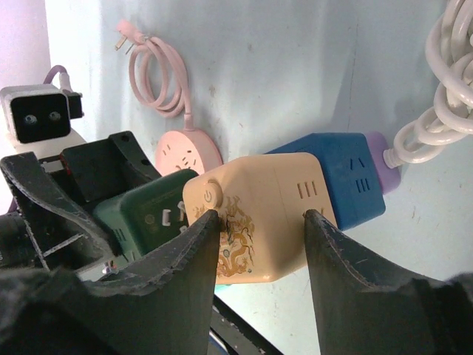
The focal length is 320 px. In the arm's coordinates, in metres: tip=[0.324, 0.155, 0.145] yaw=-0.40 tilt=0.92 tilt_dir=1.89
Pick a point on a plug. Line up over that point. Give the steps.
Plug: pixel (261, 190)
Where the gripper would land: (262, 216)
Offset right in the picture ≈ 0.004 m
Offset up in the picture ≈ 0.014 m
Picture right, in the arm's axes = (cos(yaw), sin(yaw)) = (cos(-0.40), sin(-0.40)) = (0.921, -0.389)
Picture up, in the arm's axes = (-sin(yaw), cos(yaw)) = (0.389, 0.921)
Move = offset right * picture right + offset up * picture up = 0.004 * (0.921, -0.389) + 0.014 * (0.389, 0.921) = (0.009, 0.011) m
Target = tip + move = (0.324, 0.155) + (0.009, 0.011) = (0.333, 0.166) m
Distance to move = sqrt(0.009^2 + 0.011^2) = 0.014 m
Already lined up (within 0.02 m)? 0.014 < 0.02, so yes
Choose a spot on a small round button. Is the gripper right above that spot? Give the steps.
Small round button: pixel (211, 196)
Where the gripper would land: (262, 216)
Offset right in the picture ≈ -0.019 m
Offset up in the picture ≈ 0.009 m
Picture right, in the arm's axes = (cos(yaw), sin(yaw)) = (cos(-0.40), sin(-0.40)) = (0.921, -0.389)
Picture up, in the arm's axes = (-sin(yaw), cos(yaw)) = (0.389, 0.921)
Move = offset right * picture right + offset up * picture up = -0.019 * (0.921, -0.389) + 0.009 * (0.389, 0.921) = (-0.014, 0.016) m
Target = tip + move = (0.324, 0.155) + (-0.014, 0.016) = (0.310, 0.171) m
Distance to move = sqrt((-0.014)^2 + 0.016^2) = 0.021 m
Lined up (within 0.02 m)? 0.021 >= 0.02, so no
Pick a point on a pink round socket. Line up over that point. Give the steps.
Pink round socket: pixel (188, 151)
Where the gripper would land: (262, 216)
Offset right in the picture ≈ -0.208 m
Offset up in the picture ≈ -0.003 m
Picture right, in the arm's axes = (cos(yaw), sin(yaw)) = (cos(-0.40), sin(-0.40)) = (0.921, -0.389)
Picture up, in the arm's axes = (-sin(yaw), cos(yaw)) = (0.389, 0.921)
Move = offset right * picture right + offset up * picture up = -0.208 * (0.921, -0.389) + (-0.003) * (0.389, 0.921) = (-0.193, 0.078) m
Target = tip + move = (0.324, 0.155) + (-0.193, 0.078) = (0.131, 0.233) m
Distance to move = sqrt((-0.193)^2 + 0.078^2) = 0.208 m
Already lined up (within 0.02 m)? 0.208 >= 0.02, so no
